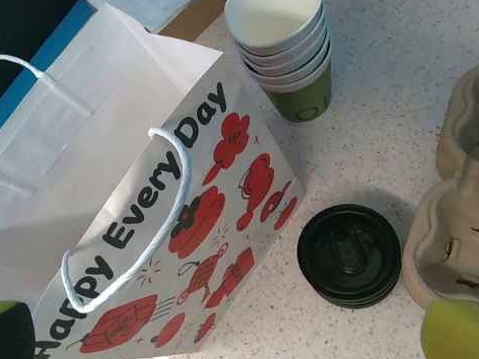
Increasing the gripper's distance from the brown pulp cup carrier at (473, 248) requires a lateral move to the left.
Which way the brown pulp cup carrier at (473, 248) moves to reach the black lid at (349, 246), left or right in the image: left.
